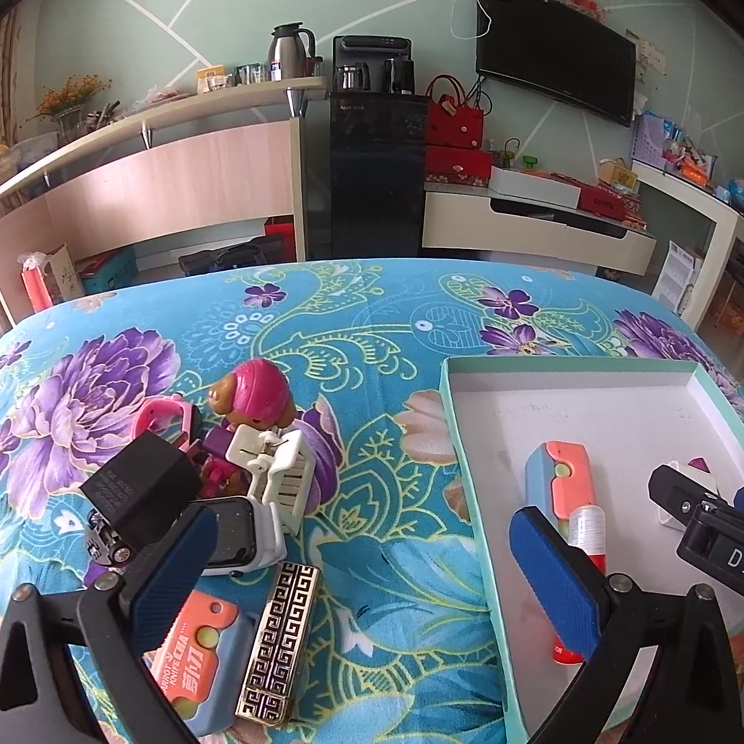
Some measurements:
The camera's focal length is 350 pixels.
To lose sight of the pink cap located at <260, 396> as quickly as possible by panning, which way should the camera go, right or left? Right.
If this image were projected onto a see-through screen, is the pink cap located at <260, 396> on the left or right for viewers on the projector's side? Left.
